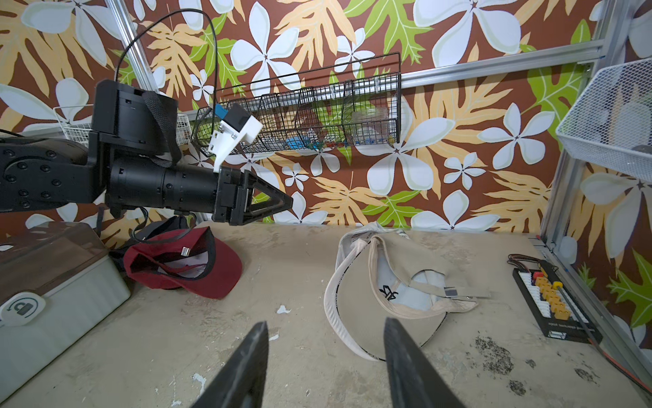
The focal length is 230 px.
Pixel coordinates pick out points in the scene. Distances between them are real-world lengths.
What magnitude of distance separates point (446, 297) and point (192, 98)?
2.987 feet

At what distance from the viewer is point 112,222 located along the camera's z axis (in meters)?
0.723

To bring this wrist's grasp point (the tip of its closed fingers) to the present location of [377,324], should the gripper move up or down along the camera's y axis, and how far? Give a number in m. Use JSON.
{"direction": "down", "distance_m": 0.150}

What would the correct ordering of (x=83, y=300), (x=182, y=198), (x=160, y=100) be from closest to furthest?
(x=160, y=100)
(x=182, y=198)
(x=83, y=300)

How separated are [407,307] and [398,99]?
1.341 ft

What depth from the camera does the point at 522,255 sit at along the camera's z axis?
51.8cm

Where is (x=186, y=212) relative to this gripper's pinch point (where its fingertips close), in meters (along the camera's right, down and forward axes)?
(-0.176, -0.040, 0.196)

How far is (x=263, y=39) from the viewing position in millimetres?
623

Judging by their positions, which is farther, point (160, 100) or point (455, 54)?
point (455, 54)

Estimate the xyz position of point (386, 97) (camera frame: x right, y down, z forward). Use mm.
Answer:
(159, -254, 587)

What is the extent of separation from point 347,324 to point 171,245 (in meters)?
0.507

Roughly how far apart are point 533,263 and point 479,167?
23.8cm

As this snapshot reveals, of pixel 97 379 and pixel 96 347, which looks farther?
pixel 96 347

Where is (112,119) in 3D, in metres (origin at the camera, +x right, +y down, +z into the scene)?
(-0.216, -0.080, 0.233)

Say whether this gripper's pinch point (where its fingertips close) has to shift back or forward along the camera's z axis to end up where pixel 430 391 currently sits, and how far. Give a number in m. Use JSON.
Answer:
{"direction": "back", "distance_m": 0.035}

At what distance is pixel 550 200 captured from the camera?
0.572 meters

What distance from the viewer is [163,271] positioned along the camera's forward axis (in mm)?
582

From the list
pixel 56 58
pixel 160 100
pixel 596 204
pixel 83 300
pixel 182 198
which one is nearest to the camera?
pixel 160 100

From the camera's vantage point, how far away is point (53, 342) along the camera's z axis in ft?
1.543

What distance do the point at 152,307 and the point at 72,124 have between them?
1.679 ft

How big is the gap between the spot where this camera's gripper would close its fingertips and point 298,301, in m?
0.451

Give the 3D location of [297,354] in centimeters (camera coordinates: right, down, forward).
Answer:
(-4.7, 25.2, 41.0)

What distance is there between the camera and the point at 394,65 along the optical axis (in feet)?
1.825

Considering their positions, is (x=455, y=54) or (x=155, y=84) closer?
(x=455, y=54)

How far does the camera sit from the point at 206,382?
1.289 feet

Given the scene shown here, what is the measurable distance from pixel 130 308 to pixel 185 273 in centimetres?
14.7

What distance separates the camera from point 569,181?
52.7 centimetres
